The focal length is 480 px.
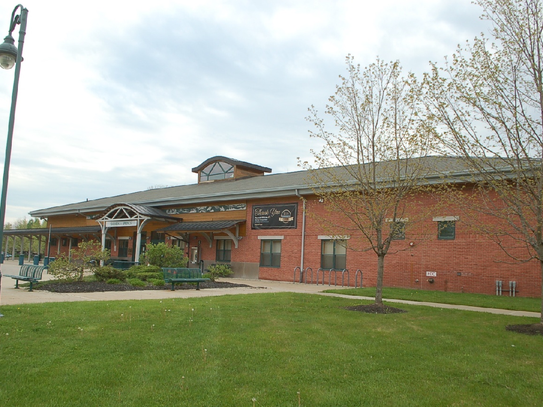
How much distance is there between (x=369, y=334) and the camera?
342 inches

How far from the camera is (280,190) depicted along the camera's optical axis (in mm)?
24271

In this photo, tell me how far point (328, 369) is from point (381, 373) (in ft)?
2.30

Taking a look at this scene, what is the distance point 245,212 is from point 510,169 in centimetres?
1776

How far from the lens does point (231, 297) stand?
542 inches

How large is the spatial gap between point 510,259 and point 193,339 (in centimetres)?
1395

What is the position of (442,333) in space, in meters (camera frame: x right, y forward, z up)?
(3.18, 8.97, -2.42)

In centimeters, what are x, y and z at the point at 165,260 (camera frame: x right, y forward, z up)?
(-491, 2214, -263)

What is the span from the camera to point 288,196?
80.9 ft

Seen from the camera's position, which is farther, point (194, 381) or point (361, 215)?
point (361, 215)

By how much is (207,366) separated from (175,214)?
26059 millimetres

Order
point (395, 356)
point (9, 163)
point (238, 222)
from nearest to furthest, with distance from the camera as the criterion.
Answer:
1. point (395, 356)
2. point (9, 163)
3. point (238, 222)

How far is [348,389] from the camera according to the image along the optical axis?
5.72 m

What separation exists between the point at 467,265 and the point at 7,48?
16713 millimetres

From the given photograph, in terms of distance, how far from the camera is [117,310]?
10.4 meters

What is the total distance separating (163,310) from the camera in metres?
10.4

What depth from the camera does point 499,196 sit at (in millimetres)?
10208

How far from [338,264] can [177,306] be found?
499 inches

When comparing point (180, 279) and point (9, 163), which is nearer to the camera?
point (9, 163)

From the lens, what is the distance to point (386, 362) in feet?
22.5

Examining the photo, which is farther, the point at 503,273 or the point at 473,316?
the point at 503,273

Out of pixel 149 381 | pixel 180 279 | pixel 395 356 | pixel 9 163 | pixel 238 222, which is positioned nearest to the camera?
pixel 149 381

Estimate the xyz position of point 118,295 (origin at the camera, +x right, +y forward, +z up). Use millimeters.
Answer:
(-4664, 14560, -2802)
